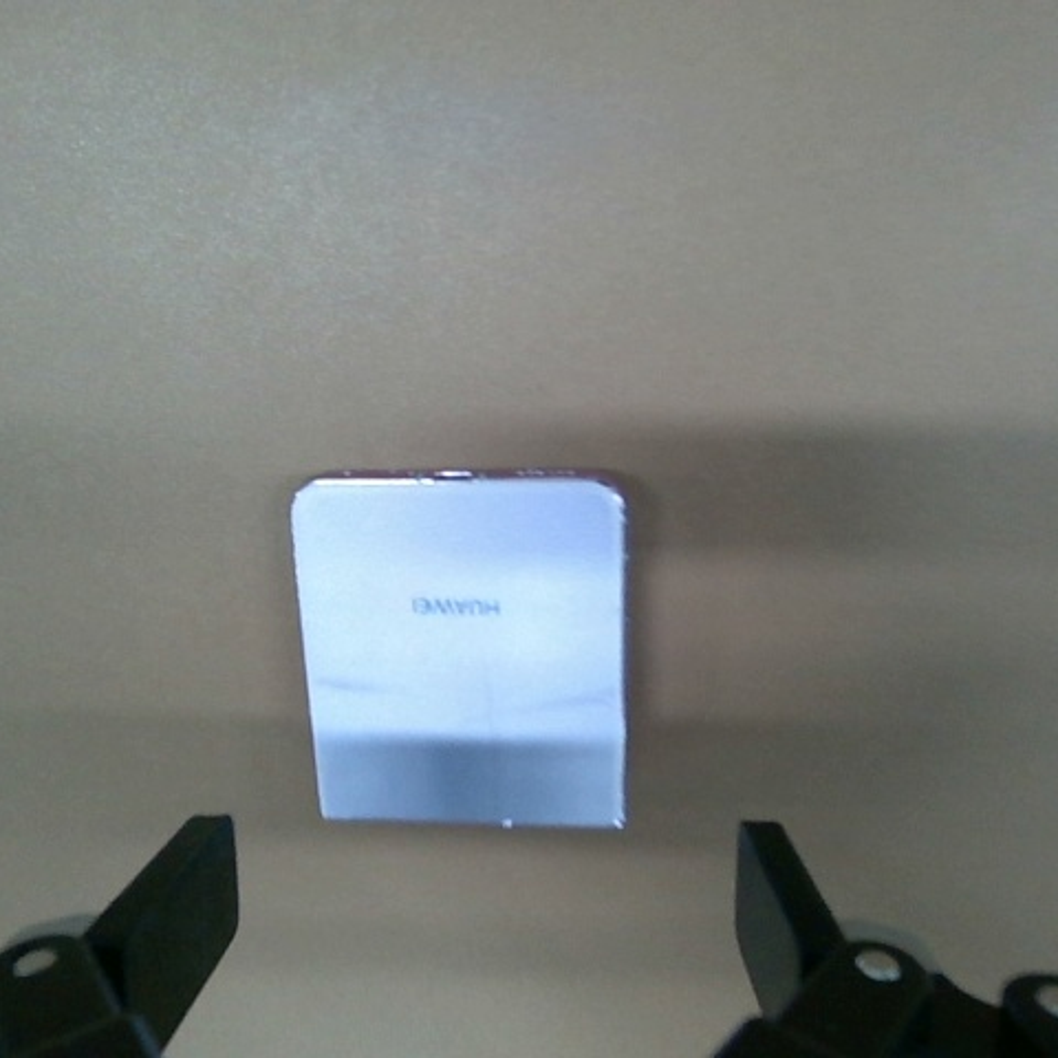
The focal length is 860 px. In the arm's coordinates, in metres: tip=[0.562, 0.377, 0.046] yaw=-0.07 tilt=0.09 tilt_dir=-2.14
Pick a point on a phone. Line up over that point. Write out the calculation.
Phone: at (461, 594)
Where the gripper would land: (509, 765)
Error right in the picture ≈ -0.009 m
Error up in the picture ≈ 0.041 m
Picture right, in the arm's axes = (cos(yaw), sin(yaw)) = (cos(-0.07), sin(-0.07)) = (0.998, -0.070)
Picture up, in the arm's axes = (-sin(yaw), cos(yaw)) = (0.070, 0.998)
Move = error right × picture right + error up × picture up = -0.009 × (0.998, -0.070) + 0.041 × (0.070, 0.998) = (-0.006, 0.042) m
Target = tip + move = (0.562, 0.377) + (-0.006, 0.042) = (0.556, 0.419) m
Length of the move = √((-0.006)² + 0.042²) = 0.042 m
Lined up before the move (within 0.02 m)? 0.042 ≥ 0.02, so no
